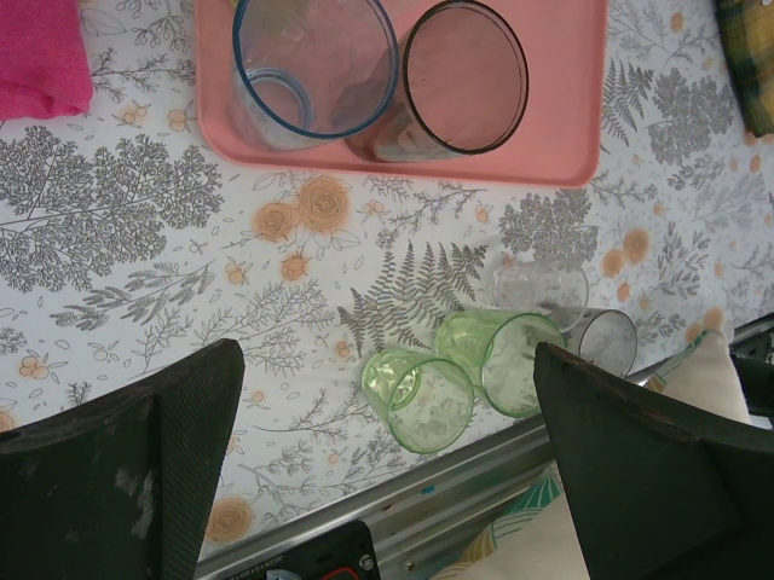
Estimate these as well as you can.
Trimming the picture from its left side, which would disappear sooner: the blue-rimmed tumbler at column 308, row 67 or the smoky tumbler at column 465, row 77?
the blue-rimmed tumbler
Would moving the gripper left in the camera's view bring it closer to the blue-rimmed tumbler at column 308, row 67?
yes
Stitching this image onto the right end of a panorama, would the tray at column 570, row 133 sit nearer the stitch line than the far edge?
no
